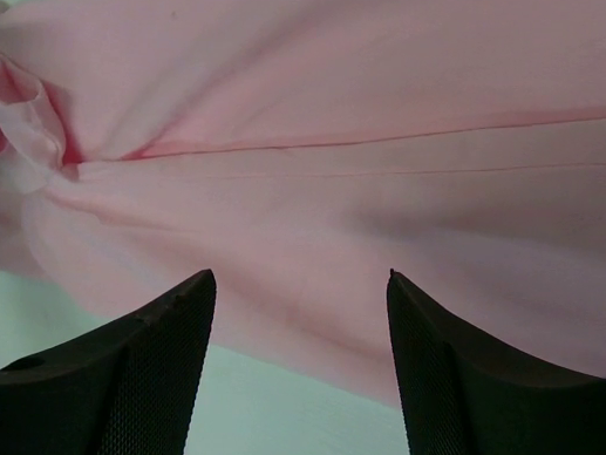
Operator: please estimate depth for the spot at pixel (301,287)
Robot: 224 mm
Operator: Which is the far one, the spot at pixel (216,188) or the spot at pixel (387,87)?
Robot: the spot at pixel (216,188)
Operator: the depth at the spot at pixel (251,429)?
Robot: 278 mm
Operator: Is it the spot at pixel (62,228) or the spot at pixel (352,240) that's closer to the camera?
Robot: the spot at pixel (352,240)
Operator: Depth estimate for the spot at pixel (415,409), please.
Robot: 105 mm
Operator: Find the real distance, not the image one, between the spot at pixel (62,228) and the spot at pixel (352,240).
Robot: 242 mm
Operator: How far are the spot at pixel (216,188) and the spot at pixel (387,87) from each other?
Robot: 104 mm
